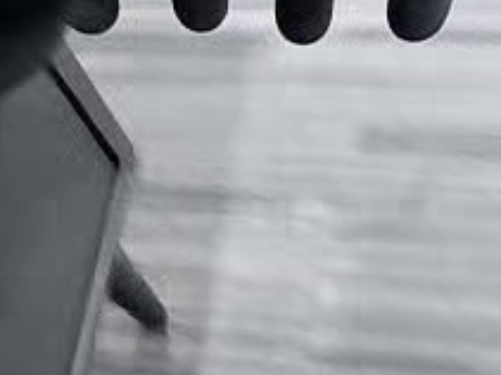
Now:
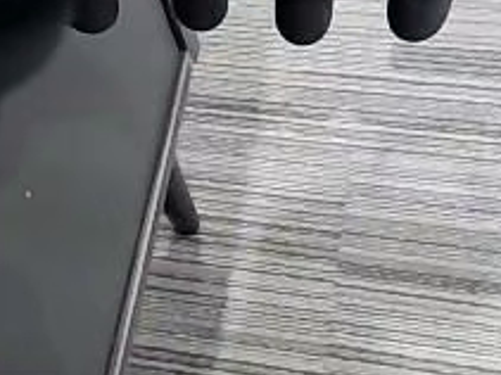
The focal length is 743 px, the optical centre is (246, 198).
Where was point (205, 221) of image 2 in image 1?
[170, 313]
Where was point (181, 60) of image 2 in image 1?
[122, 170]
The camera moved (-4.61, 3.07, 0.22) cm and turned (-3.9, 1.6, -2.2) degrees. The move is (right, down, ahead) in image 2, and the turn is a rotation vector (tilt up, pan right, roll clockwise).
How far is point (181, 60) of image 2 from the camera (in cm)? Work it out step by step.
Same point in image 1: (122, 170)
Lens distortion: small
With the camera's turn undone = (122, 170) rotated by (3.9, -1.6, 2.2) degrees = (102, 114)
Parallax in x = 102 - 181 = -79 px
Pixels from centre = 102 - 246 = -144 px
Depth = (focal length · move right - pixels from centre · move ahead) / parallax = (743 · (-4.61) - (-144) · 0.22) / (-79) = (-3425.23 - (-31.68)) / (-79) = -3393.55 / (-79) = 43.0 cm
